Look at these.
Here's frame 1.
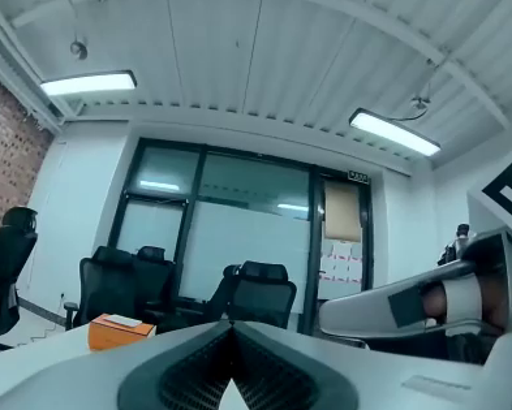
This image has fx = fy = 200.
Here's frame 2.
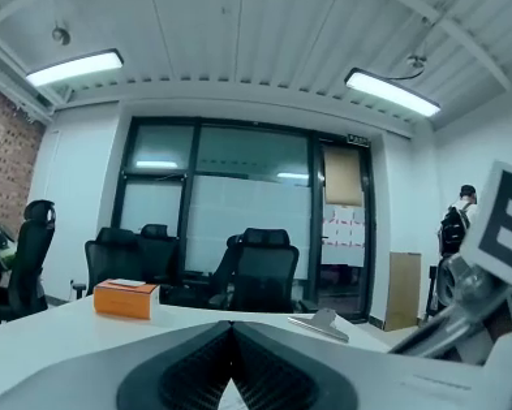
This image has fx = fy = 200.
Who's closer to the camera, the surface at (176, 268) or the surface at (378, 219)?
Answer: The surface at (176, 268)
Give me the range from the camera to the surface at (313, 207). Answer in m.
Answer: 2.49 meters
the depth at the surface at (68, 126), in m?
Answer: 1.85 meters
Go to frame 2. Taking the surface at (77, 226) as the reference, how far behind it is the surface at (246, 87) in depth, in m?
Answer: 0.56 meters
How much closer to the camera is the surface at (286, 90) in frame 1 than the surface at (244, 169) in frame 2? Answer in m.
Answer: 0.47 meters
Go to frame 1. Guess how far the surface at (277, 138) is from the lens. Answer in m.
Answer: 2.35 meters
